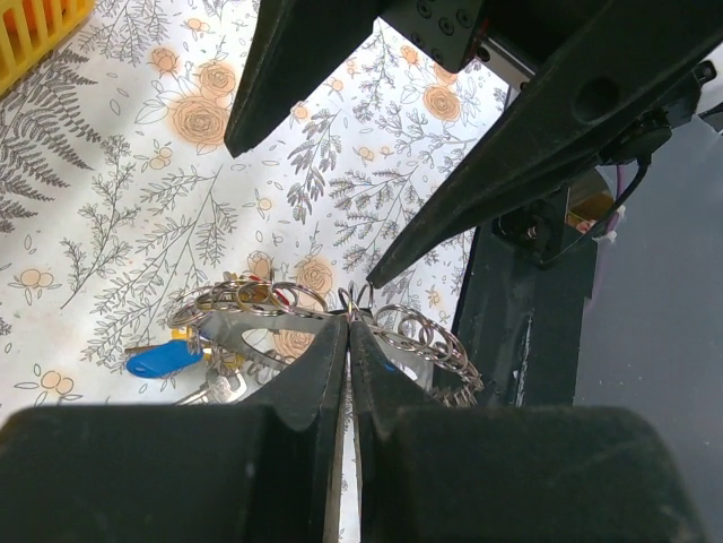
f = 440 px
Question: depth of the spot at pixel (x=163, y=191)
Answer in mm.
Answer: 297 millimeters.

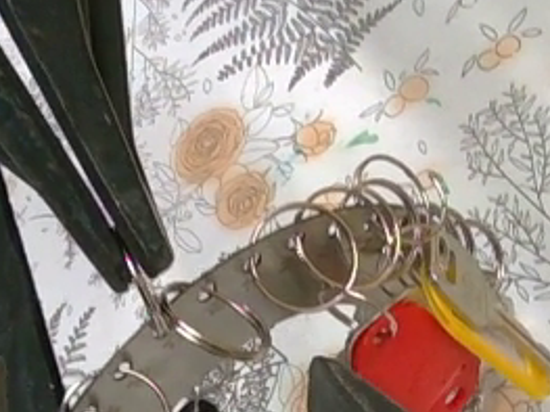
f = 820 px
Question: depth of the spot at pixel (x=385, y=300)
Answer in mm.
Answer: 182 millimeters.

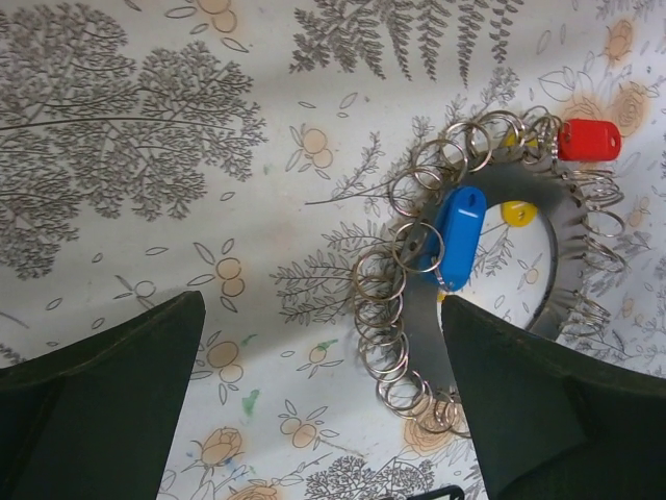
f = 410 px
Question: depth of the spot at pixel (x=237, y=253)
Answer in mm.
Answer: 162 millimeters.

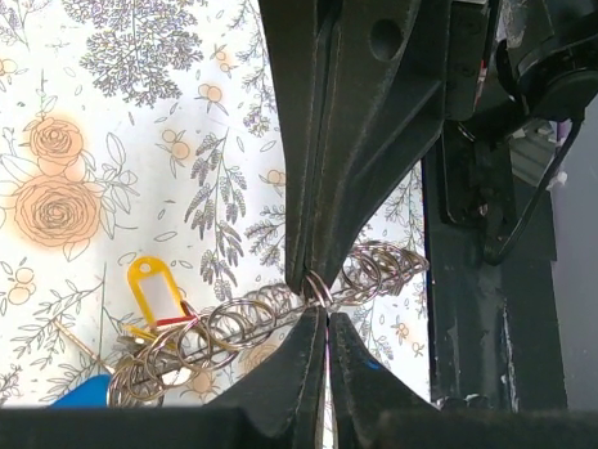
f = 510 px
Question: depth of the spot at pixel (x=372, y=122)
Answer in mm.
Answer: 135 millimeters.

